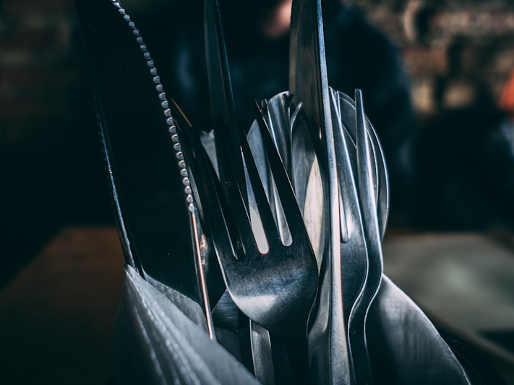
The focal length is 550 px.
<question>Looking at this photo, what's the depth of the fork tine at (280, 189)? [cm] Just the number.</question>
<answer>16.9</answer>
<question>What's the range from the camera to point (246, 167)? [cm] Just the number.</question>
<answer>17.0</answer>
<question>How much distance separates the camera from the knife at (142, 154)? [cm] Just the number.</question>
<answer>16.1</answer>
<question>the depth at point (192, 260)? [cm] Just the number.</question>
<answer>16.3</answer>
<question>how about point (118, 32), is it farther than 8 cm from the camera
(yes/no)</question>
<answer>yes</answer>
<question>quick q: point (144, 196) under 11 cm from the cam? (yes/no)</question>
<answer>no</answer>
